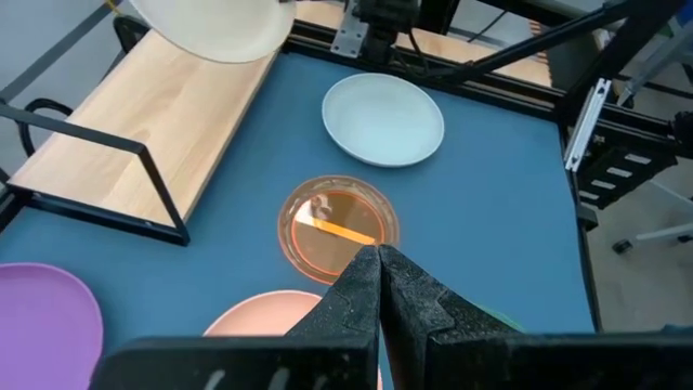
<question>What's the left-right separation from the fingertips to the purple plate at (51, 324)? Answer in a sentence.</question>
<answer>To be in line with the purple plate at (51, 324), the fingertips should slide 31.4 centimetres to the left.</answer>
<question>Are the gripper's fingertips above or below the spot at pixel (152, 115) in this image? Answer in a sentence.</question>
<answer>In the image, the gripper's fingertips are below the spot at pixel (152, 115).</answer>
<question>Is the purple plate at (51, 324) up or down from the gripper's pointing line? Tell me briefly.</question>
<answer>Shift down.</answer>
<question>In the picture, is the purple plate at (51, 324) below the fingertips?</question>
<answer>Yes.</answer>
